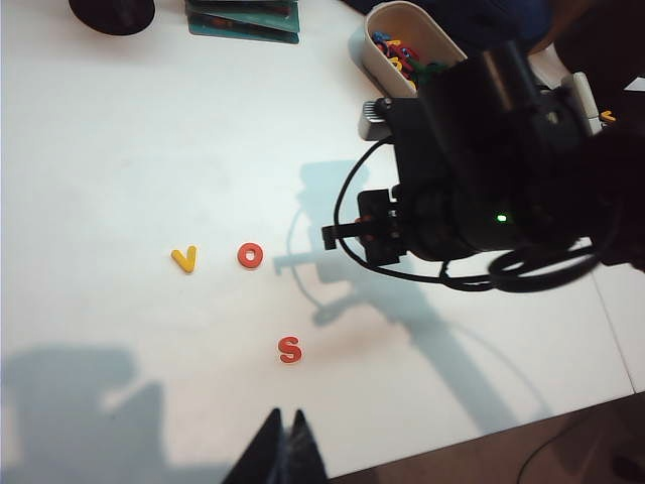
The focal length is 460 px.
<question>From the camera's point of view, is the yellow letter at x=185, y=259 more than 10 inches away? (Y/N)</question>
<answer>Y</answer>
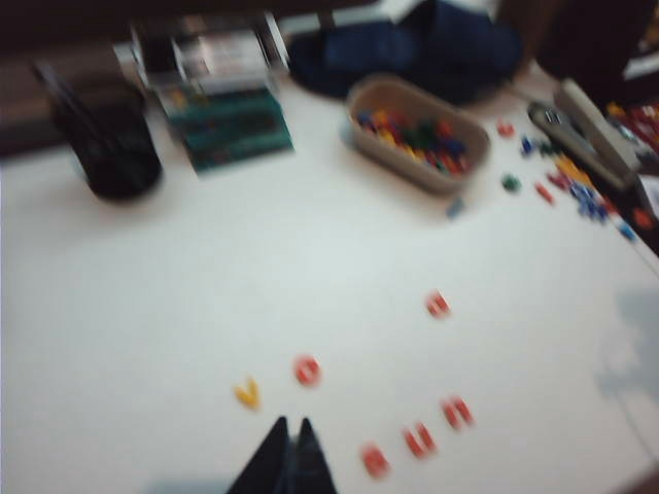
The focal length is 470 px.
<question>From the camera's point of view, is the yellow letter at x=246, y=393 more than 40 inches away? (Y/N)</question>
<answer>N</answer>
